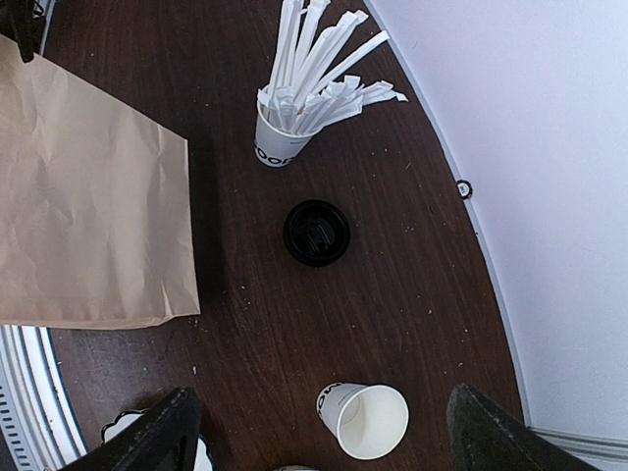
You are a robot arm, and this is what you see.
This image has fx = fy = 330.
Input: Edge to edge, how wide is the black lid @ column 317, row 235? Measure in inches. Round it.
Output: About 3 in, judging by the image.
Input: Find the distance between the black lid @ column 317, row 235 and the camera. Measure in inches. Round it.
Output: Roughly 18 in from the viewpoint.
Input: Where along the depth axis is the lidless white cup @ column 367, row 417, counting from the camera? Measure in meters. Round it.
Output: That's 0.35 m.
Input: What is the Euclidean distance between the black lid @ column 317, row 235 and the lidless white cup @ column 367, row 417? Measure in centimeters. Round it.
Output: 25 cm
